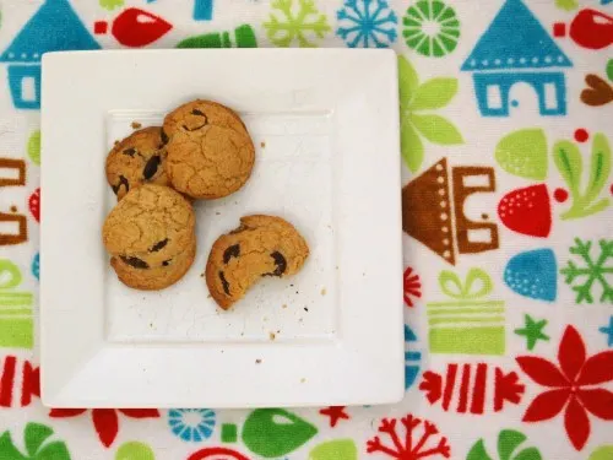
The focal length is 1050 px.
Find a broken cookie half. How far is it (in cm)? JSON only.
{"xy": [253, 256], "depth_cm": 60.3}
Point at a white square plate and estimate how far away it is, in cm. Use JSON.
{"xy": [288, 179], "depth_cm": 62.7}
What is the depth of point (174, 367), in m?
0.620
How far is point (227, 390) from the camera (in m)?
0.618
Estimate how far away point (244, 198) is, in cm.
62.6
